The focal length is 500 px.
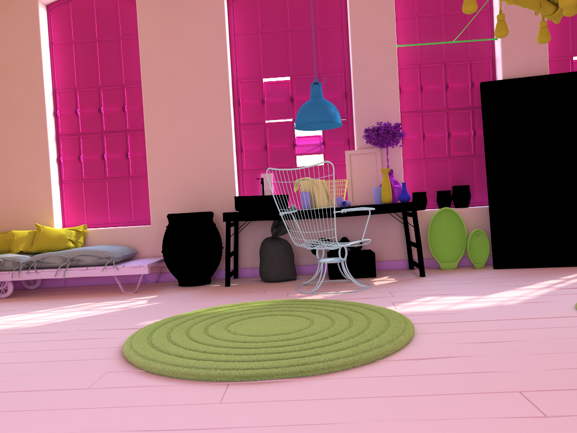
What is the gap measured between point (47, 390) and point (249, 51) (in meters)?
4.90

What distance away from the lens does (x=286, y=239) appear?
6.15 meters

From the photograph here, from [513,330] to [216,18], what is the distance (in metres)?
4.91

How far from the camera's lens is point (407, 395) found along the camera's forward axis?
217cm

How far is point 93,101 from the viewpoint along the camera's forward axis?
643 centimetres

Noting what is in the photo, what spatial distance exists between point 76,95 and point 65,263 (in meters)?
2.31

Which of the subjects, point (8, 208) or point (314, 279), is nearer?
point (314, 279)

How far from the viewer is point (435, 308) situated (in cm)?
383

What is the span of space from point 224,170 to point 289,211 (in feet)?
4.60

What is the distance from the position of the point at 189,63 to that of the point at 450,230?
3.77m

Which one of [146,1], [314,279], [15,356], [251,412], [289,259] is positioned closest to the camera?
[251,412]

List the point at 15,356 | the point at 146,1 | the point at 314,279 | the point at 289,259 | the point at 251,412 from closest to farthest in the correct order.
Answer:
the point at 251,412
the point at 15,356
the point at 314,279
the point at 289,259
the point at 146,1

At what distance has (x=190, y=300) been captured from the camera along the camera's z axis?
4.79m

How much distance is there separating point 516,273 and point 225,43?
14.0ft

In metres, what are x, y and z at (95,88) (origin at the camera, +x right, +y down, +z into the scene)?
(-2.47, -1.71, 6.41)

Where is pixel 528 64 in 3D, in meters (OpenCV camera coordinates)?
(2.86, -1.88, 5.95)

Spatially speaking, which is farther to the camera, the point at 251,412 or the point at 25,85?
the point at 25,85

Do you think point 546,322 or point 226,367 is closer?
point 226,367

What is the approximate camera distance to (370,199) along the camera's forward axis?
235 inches

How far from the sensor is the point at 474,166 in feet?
20.4

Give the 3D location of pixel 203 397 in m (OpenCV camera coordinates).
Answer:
(-0.39, 0.80, 2.29)

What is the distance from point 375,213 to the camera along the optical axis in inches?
213

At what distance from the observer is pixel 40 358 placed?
3.08m
